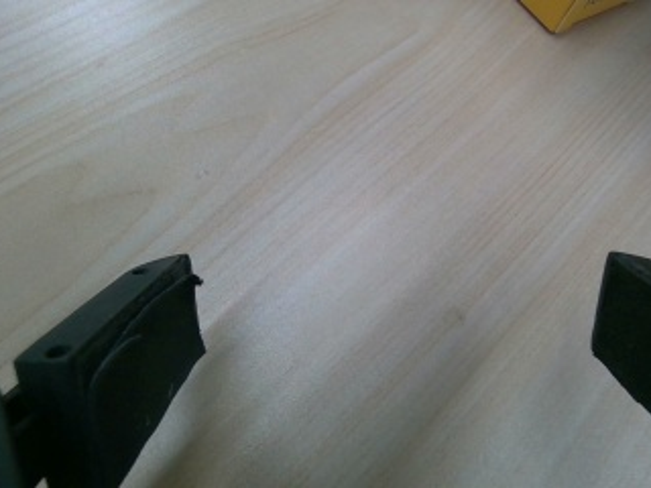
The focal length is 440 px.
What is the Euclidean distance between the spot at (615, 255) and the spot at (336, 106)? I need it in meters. about 0.096 m
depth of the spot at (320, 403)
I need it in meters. about 0.111 m
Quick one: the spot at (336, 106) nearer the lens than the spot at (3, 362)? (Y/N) N
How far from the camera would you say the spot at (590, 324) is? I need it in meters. about 0.123 m
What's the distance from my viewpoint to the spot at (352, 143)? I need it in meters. about 0.143 m
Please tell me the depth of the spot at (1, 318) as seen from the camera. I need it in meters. about 0.116 m
